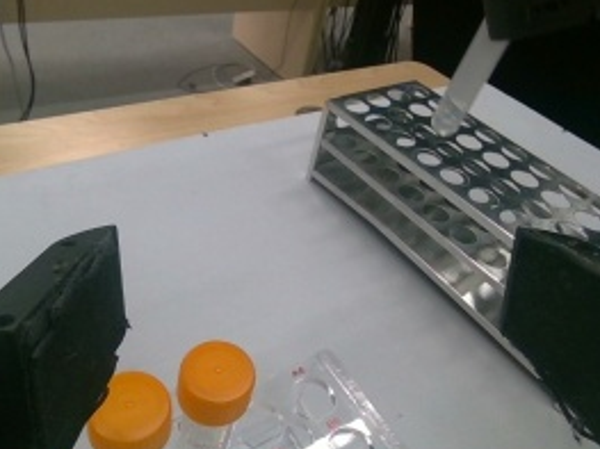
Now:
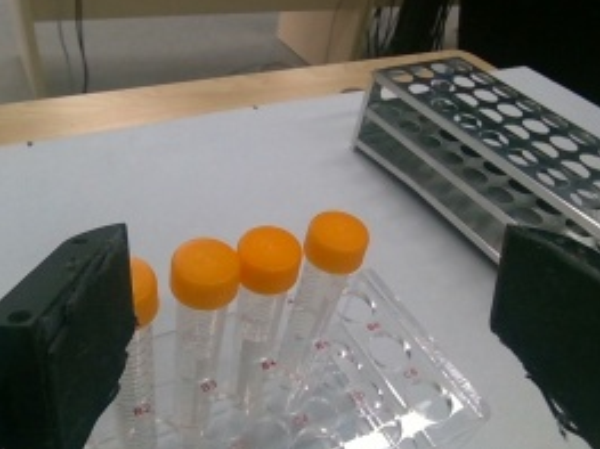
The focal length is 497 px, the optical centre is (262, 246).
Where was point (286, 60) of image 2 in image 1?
[242, 60]
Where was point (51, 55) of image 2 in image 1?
out of view
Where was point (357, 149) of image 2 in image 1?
[313, 179]
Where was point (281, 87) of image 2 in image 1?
[233, 108]
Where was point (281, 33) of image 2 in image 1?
[237, 32]
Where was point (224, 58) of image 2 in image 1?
[179, 58]
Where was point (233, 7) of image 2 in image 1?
[186, 9]
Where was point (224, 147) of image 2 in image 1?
[172, 182]
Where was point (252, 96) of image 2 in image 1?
[202, 119]
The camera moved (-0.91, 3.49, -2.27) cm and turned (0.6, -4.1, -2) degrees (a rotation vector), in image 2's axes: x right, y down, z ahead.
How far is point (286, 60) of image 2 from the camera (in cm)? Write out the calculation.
Match in image 1: (242, 60)
Lens distortion: small
Corrected for the turn = (242, 60) rotated by (-0.6, 4.1, 2) degrees = (284, 66)
Disparity in y = 66 - 60 = 6 px, too small to triangulate
Depth by eye: about 223.1 cm
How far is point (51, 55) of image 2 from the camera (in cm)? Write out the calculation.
Match in image 1: out of view, so can't triangulate
Depth by eye: about 185.0 cm
